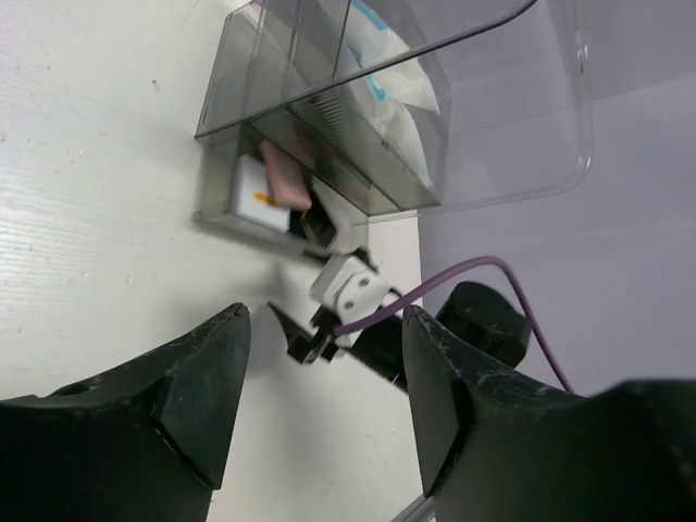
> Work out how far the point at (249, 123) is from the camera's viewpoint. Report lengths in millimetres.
392
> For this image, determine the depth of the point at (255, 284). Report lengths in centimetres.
46.6
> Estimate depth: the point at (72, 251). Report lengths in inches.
12.2
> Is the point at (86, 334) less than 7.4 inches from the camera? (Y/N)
N
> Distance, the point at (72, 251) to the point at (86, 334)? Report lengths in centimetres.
6.2
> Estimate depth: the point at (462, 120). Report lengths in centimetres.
45.8
